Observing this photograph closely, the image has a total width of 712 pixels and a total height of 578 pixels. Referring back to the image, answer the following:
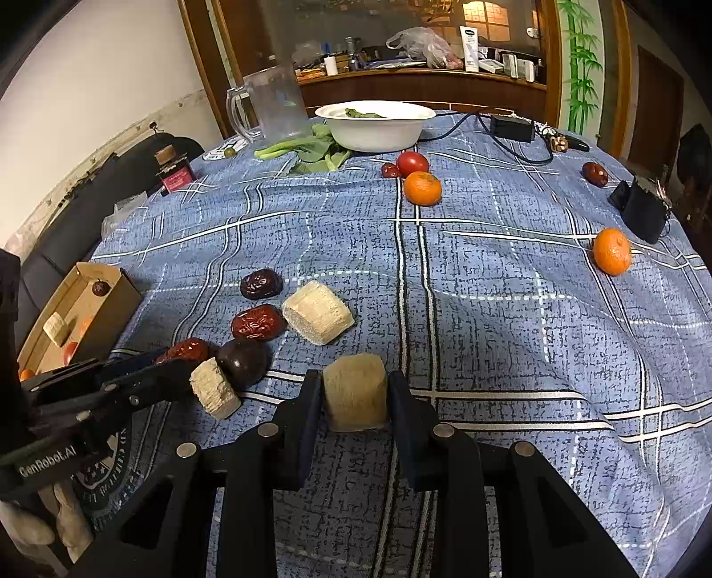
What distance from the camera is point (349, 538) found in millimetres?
84

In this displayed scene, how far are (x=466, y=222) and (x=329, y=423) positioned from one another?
6.80 inches

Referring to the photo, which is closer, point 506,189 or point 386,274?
point 386,274

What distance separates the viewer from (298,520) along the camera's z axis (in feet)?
0.300

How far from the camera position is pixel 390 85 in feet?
2.074

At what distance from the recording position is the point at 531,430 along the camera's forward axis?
96 mm

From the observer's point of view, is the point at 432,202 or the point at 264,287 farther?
the point at 432,202

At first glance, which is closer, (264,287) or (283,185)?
(264,287)

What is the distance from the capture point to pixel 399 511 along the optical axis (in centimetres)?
8.9

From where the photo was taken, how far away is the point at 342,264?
18.0 cm

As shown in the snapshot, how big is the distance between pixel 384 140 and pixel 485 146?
14.1 cm

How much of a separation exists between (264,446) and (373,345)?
0.083 metres

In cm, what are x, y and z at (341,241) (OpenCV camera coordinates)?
(-0.8, -4.8, 19.6)

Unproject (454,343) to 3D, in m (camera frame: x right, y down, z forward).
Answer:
(0.052, 0.019, 0.132)

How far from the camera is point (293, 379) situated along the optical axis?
137 mm

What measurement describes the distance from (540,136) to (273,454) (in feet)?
1.747

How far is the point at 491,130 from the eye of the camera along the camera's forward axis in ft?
1.076

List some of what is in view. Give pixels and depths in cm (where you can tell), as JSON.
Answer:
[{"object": "white bowl", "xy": [376, 126], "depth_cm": 25.2}, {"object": "clear jug", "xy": [273, 106]}, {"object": "red box", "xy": [175, 177], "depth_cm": 34.8}, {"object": "tomato", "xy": [412, 163], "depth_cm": 23.2}]
